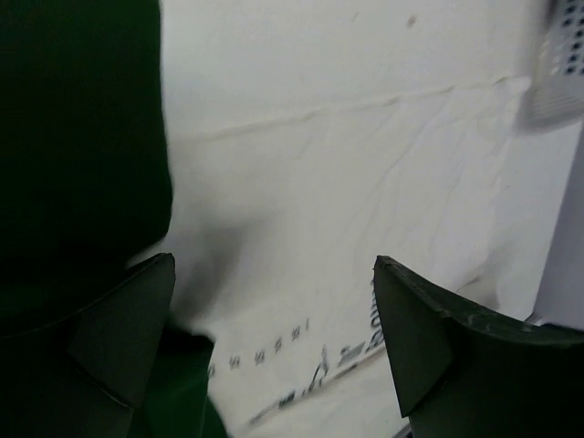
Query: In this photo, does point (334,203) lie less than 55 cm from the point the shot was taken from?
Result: Yes
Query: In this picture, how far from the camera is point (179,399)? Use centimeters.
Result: About 19.1 cm
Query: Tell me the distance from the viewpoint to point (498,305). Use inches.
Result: About 20.9 in
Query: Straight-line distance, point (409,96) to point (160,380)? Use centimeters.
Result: About 25.3 cm
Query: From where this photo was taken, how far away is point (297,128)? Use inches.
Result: About 8.7 in
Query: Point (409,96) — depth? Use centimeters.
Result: About 27.0 cm
